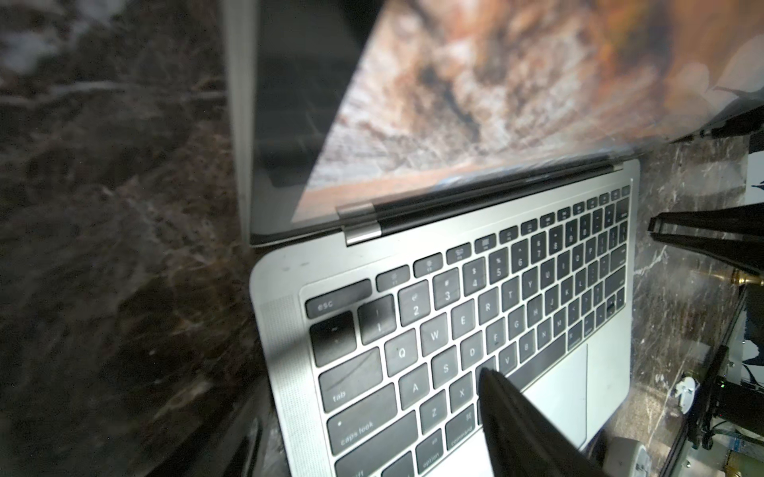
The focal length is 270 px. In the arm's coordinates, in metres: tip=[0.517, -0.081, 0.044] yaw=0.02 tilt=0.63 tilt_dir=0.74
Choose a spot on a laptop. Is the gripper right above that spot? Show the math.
Laptop: at (433, 270)
Going straight down, the gripper lands at: (357, 361)
Error right in the image ≈ 0.040 m
Error up in the image ≈ 0.031 m
Image right, in the arm's axes = (cos(yaw), sin(yaw)) = (cos(0.02), sin(0.02)) = (1.000, 0.020)
Image up, in the arm's axes = (-sin(yaw), cos(yaw)) = (-0.020, 1.000)
Move = error right × image right + error up × image up = 0.040 × (1.000, 0.020) + 0.031 × (-0.020, 1.000) = (0.039, 0.032) m
New position = tip + move = (0.517, -0.081) + (0.039, 0.032) = (0.556, -0.049) m
Distance to move = √(0.039² + 0.032²) = 0.050 m
Lined up (within 0.02 m)? 0.050 ≥ 0.02, so no
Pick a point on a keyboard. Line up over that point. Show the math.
Keyboard: at (499, 302)
Going straight down, the gripper lands at: (357, 361)
Error right in the image ≈ 0.089 m
Error up in the image ≈ 0.009 m
Image right, in the arm's axes = (cos(yaw), sin(yaw)) = (cos(0.02), sin(0.02)) = (1.000, 0.020)
Image up, in the arm's axes = (-sin(yaw), cos(yaw)) = (-0.020, 1.000)
Move = error right × image right + error up × image up = 0.089 × (1.000, 0.020) + 0.009 × (-0.020, 1.000) = (0.089, 0.011) m
New position = tip + move = (0.517, -0.081) + (0.089, 0.011) = (0.606, -0.070) m
Distance to move = √(0.089² + 0.011²) = 0.090 m
Lined up before the move (within 0.02 m)? 0.090 ≥ 0.02, so no
